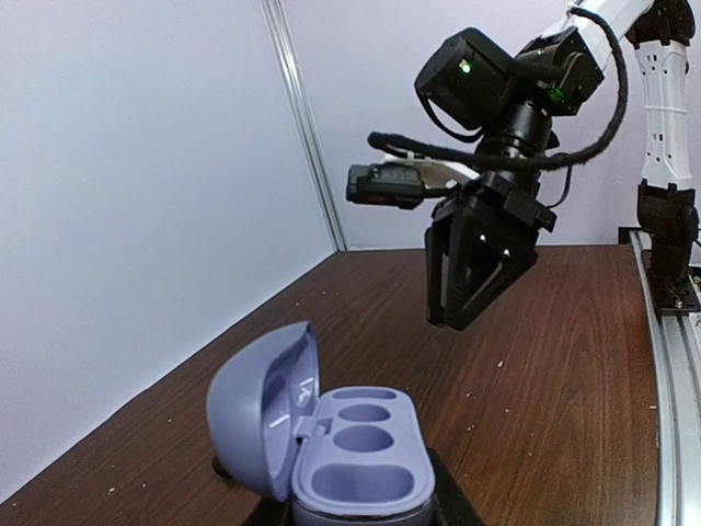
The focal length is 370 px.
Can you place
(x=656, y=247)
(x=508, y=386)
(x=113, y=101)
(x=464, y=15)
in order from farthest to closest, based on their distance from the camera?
(x=464, y=15) > (x=113, y=101) > (x=656, y=247) > (x=508, y=386)

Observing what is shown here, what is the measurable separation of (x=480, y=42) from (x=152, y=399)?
2.115ft

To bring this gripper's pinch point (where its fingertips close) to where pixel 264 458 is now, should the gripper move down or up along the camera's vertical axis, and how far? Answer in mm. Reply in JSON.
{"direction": "up", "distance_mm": 22}

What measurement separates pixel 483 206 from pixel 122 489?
1.632ft

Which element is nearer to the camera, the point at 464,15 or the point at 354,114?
the point at 464,15

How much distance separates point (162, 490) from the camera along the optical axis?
32.8cm

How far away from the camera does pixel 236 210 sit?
75.3 cm

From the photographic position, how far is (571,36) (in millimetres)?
235

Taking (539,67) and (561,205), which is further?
(561,205)

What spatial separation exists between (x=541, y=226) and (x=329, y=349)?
0.378m

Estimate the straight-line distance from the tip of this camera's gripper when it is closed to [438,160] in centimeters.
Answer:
21.0

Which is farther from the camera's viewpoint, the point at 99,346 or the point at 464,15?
the point at 464,15

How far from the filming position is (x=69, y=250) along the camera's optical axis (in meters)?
0.472

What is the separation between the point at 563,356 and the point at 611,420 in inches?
4.46

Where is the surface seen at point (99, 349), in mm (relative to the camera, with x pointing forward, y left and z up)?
(509, 443, -127)

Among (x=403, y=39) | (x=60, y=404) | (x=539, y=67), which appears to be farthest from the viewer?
(x=403, y=39)

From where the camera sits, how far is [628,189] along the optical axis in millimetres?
576

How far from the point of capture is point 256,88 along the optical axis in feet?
2.579

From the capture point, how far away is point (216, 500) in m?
0.310

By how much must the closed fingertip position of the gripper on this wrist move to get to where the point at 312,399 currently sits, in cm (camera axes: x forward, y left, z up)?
(0.1, 1.4, 1.9)

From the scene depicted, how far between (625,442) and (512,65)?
338 mm

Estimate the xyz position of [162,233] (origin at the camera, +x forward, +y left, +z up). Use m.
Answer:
(0.616, 0.367, 0.075)

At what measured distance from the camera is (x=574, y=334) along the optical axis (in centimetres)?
40.5

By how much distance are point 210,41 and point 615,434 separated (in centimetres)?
97.1

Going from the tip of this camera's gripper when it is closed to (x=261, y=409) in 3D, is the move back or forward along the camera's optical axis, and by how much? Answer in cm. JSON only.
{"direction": "back", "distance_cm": 3.4}

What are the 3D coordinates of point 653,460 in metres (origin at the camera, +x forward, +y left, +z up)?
(0.216, -0.249, -0.158)

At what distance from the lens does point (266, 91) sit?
81.2 centimetres
